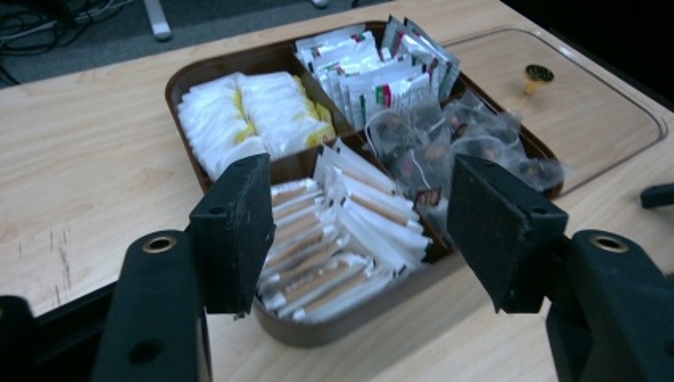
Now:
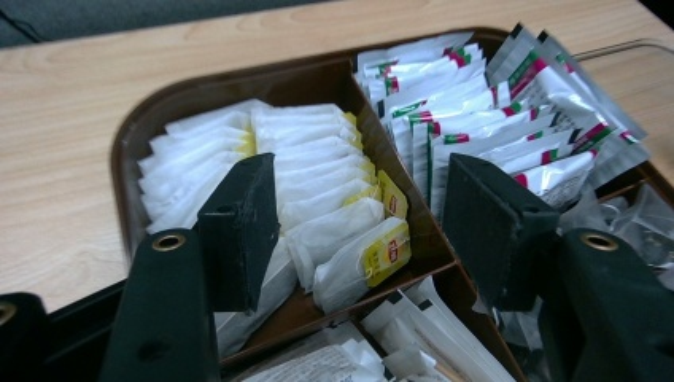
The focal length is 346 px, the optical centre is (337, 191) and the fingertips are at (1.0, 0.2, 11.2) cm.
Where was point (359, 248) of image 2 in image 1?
[304, 138]
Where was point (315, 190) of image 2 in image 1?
[277, 112]
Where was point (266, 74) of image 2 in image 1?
[243, 55]
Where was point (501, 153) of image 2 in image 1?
[379, 79]
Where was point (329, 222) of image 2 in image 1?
[287, 128]
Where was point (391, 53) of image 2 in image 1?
[316, 39]
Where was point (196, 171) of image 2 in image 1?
[209, 108]
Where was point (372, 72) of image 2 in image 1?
[306, 52]
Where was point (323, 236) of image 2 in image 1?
[284, 137]
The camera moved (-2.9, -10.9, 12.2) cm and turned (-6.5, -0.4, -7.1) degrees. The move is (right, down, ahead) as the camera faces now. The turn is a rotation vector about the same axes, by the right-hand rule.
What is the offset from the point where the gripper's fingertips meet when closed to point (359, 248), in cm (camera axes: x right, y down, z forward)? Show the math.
Match in image 1: (304, 138)
Lens distortion: small
Corrected for the turn = (304, 138) rotated by (6.5, 0.4, 7.1) degrees = (315, 93)
Disparity in y = 93 - 248 = -155 px
Pixels from centre = 93 - 191 = -98 px
Depth = (focal length * move down - pixels from centre * move ahead) / disparity = (346 * (-10.9) - (-98) * 12.2) / (-155) = (-3771.4 - (-1195.6)) / (-155) = -2575.8 / (-155) = 16.6 cm
Right of the camera = (x - centre x) * depth / focal length = (359 - 337) * 16.6 / 346 = 1.1 cm
Down from the camera = (y - centre y) * depth / focal length = (248 - 191) * 16.6 / 346 = 2.7 cm
Offset = (right, down, depth) - fingertips = (1.1, 2.7, 16.6) - (1.0, 0.2, 11.2) = (0.1, 2.5, 5.4) cm
Would closing now pinch that exact spot? no
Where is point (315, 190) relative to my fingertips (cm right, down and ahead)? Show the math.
Match in image 1: (277, 112)
Lens distortion: small
Corrected for the turn = (277, 112) rotated by (6.5, 0.4, 7.1) degrees = (291, 63)
Disparity in y = 63 - 190 = -127 px
Pixels from centre = 63 - 191 = -128 px
Depth = (focal length * move down - pixels from centre * move ahead) / disparity = (346 * (-10.9) - (-128) * 12.2) / (-127) = (-3771.4 - (-1561.6)) / (-127) = -2209.8 / (-127) = 17.4 cm
Right of the camera = (x - centre x) * depth / focal length = (315 - 337) * 17.4 / 346 = -1.1 cm
Down from the camera = (y - centre y) * depth / focal length = (190 - 191) * 17.4 / 346 = -0.1 cm
Offset = (right, down, depth) - fingertips = (-1.1, -0.1, 17.4) - (1.0, 0.2, 11.2) = (-2.1, -0.3, 6.2) cm
Would closing now pinch that exact spot? no
